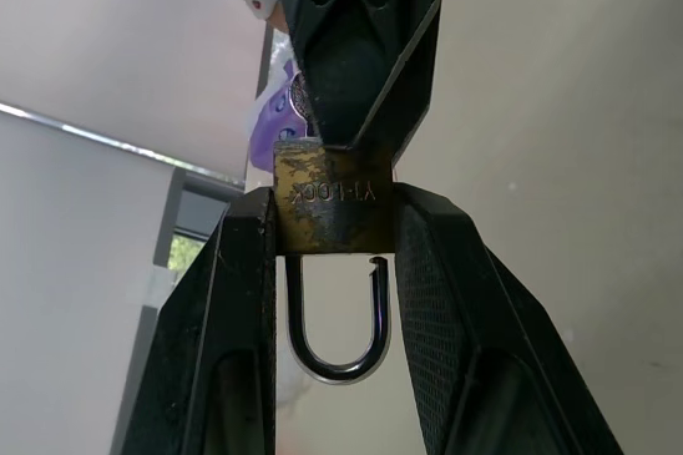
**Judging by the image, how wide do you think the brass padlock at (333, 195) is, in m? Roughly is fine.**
0.02 metres.

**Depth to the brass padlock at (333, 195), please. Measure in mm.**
95 millimetres.

